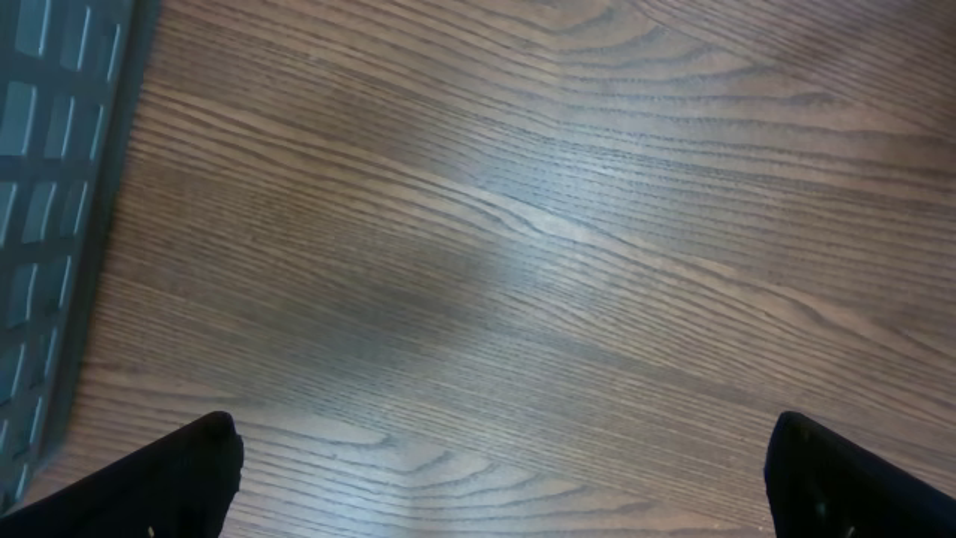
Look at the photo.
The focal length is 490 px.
Distance from the jaw tips to the grey slatted bin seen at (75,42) along the approach axis, in cm?
Approx. 13.8 centimetres.
wrist camera: gripper needs up or down to point at the grey slatted bin?
Up.
So is the grey slatted bin left of the fingers, or right of them?
Left.
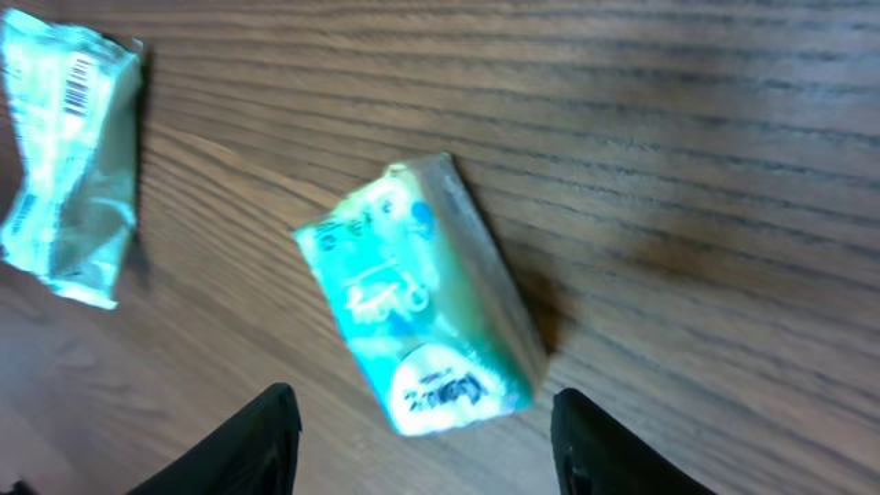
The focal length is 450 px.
Distance from the jaw tips to the packet seen at (72,77) along the approach axis, in cm?
Approx. 12.7 centimetres.
wrist camera: gripper needs up or down to point at the packet seen at (72,77)?
Up.
So is the packet seen at (72,77) left of the fingers, or right of them?
Left.
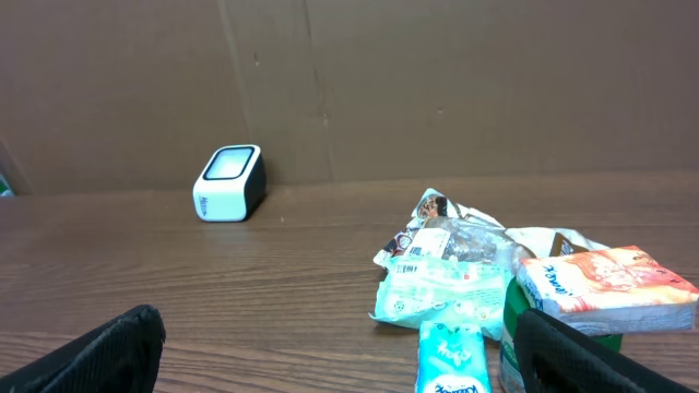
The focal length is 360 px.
Distance from the jaw tips to the teal packet seen at (452,364) along the approach axis, in cm?
Approx. 11.0 centimetres.
wrist camera: gripper needs up or down to point at the teal packet seen at (452,364)?
Down.
So is the teal packet seen at (452,364) left of the fingers, or right of them?
Right.
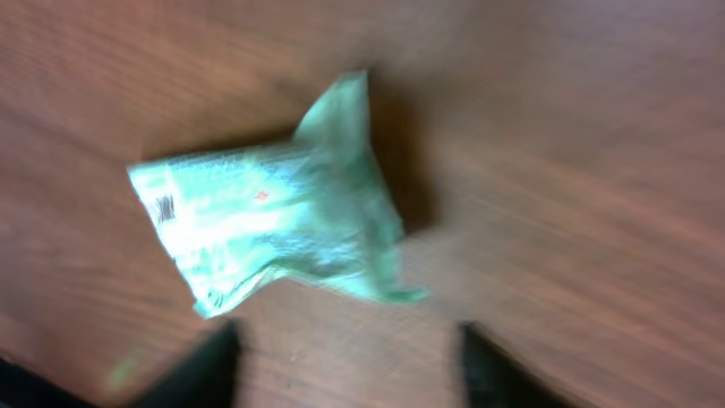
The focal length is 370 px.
Distance from the jaw tips to the teal packet along the approach axis, in cm?
Approx. 3.5 centimetres.
wrist camera: gripper needs up or down to point at the teal packet?
Up.
So is the teal packet left of the fingers, or right of them?
Left.
